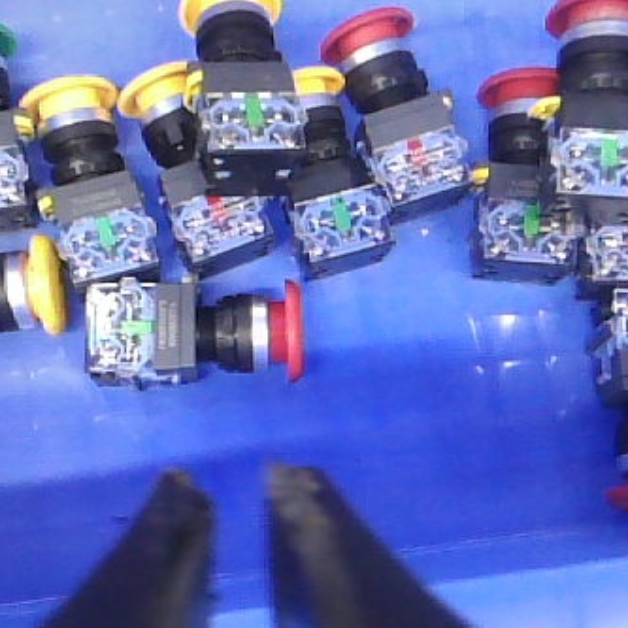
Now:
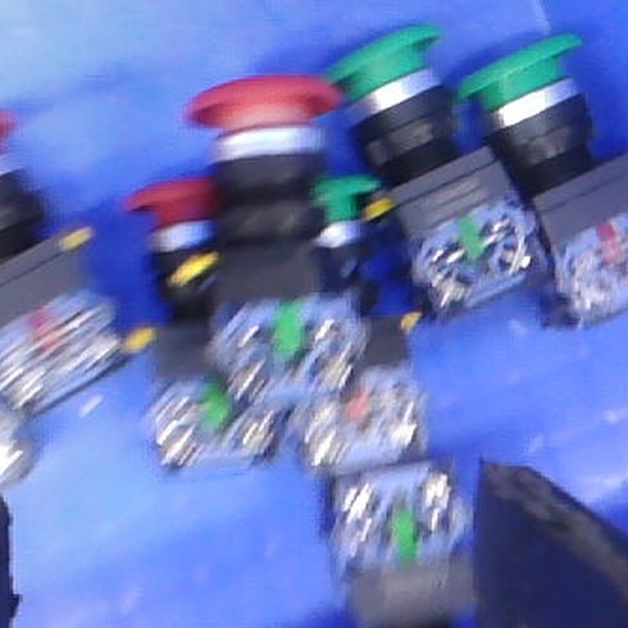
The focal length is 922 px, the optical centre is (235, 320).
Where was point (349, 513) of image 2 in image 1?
[623, 311]
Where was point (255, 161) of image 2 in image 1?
[601, 39]
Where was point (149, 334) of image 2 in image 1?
[487, 171]
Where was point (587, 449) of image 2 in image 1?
out of view
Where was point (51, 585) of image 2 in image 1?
[379, 346]
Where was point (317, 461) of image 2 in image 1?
[601, 274]
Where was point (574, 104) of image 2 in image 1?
out of view
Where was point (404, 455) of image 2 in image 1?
out of view
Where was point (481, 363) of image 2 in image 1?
out of view
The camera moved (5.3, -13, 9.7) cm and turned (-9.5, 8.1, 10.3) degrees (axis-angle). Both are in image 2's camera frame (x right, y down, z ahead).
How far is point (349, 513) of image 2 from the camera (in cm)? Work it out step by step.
Match in image 1: (623, 311)
Lens distortion: small
Corrected for the turn = (623, 311) rotated by (9.5, -8.1, -10.3) degrees = (463, 105)
Parallax in y = 105 - 513 = -408 px
Pixels from centre = 105 - 320 = -215 px
Depth = (focal length * move down - pixels from centre * move ahead) / parallax = (922 * (-13) - (-215) * 9.7) / (-408) = (-11986 - (-2085.5)) / (-408) = -9900.5 / (-408) = 24.3 cm
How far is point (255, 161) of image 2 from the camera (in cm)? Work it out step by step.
Match in image 1: (601, 39)
Lens distortion: small
Corrected for the turn = (601, 39) rotated by (9.5, -8.1, -10.3) degrees = (407, -175)
Parallax in y = -175 - 161 = -336 px
Pixels from centre = -175 - 320 = -495 px
Depth = (focal length * move down - pixels from centre * move ahead) / parallax = (922 * (-13) - (-495) * 9.7) / (-336) = (-11986 - (-4801.5)) / (-336) = -7184.5 / (-336) = 21.4 cm
